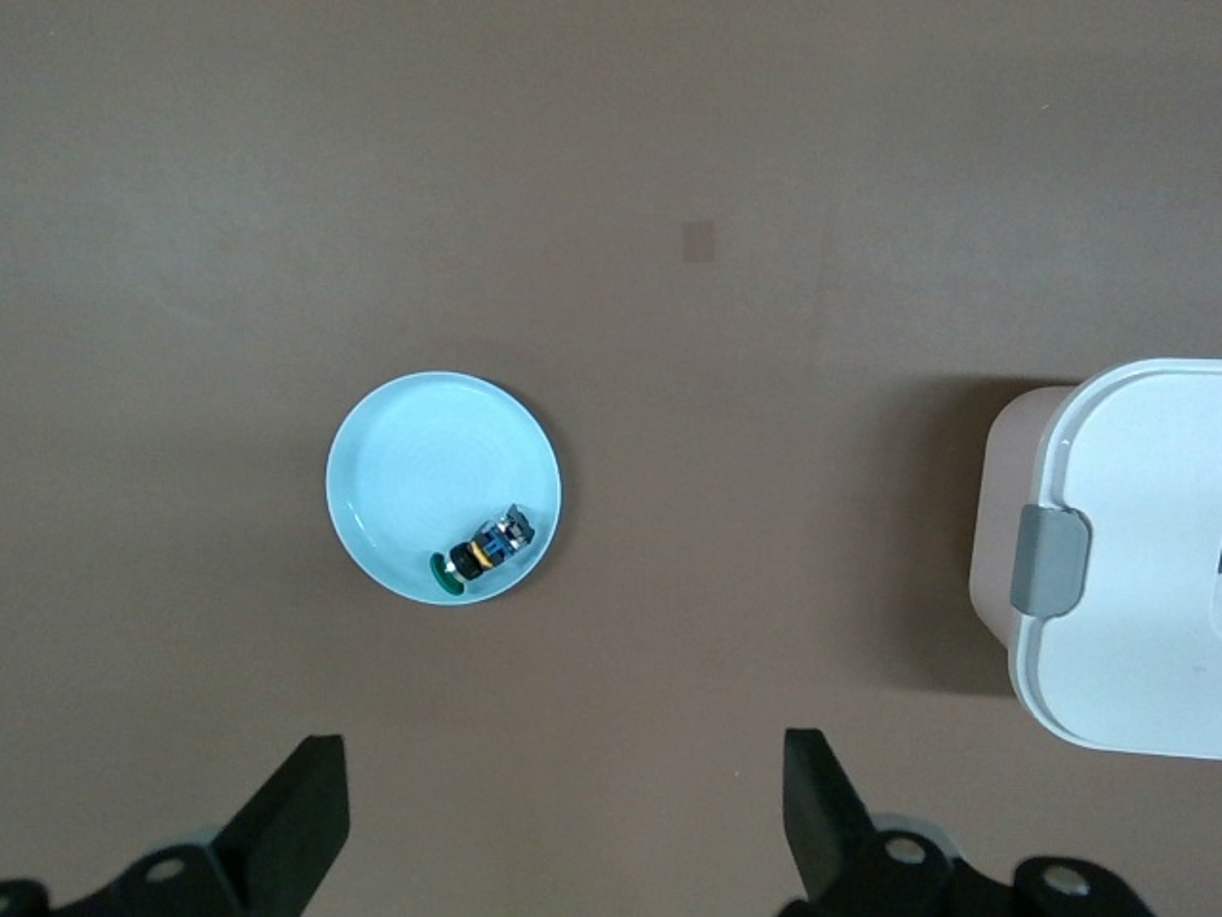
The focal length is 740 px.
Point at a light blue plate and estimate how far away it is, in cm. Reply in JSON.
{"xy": [411, 480], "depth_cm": 60.0}
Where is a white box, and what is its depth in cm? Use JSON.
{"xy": [1146, 554], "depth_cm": 42.7}
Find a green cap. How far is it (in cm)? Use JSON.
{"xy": [487, 547], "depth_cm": 57.4}
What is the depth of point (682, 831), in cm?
64.0
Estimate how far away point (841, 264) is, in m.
0.558
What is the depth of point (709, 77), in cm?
54.1
